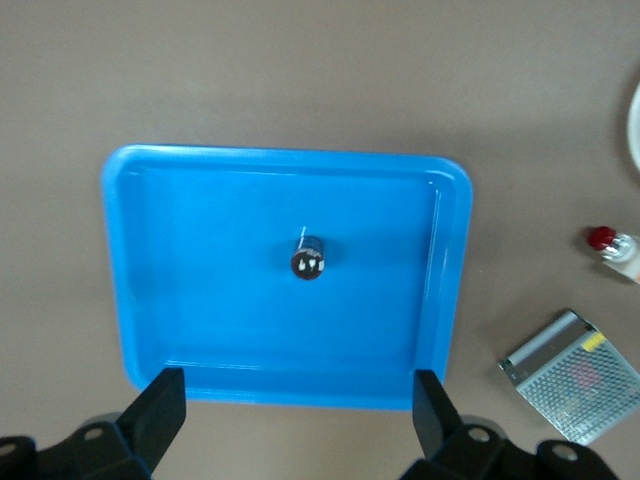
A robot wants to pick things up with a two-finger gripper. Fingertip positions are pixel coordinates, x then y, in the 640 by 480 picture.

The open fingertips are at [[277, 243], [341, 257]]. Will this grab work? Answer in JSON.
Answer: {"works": true}

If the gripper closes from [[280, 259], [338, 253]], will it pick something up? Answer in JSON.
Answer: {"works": true}

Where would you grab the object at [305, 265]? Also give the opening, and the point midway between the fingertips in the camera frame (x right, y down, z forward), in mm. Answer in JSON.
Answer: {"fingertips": [[282, 250], [335, 257]], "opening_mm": 50, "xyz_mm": [-14, 10, 371]}

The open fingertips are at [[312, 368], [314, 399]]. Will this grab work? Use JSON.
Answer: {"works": true}

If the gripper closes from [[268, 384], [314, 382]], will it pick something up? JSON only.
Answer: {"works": false, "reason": "too_narrow"}

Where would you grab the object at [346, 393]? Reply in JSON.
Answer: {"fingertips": [[300, 356], [309, 409]]}

